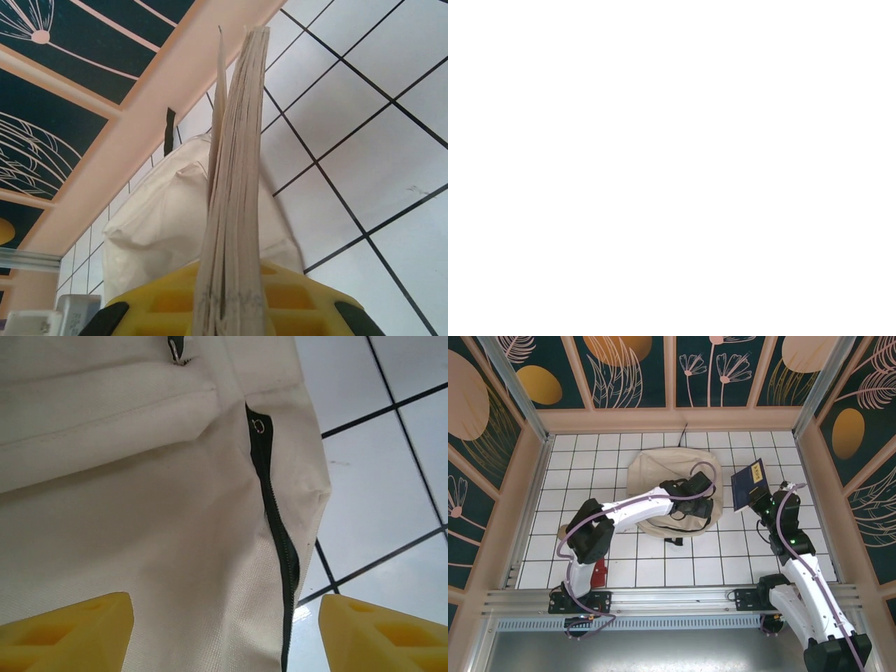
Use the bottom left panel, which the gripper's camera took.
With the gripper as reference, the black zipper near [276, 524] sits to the right.
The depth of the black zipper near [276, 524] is 6.7 inches.
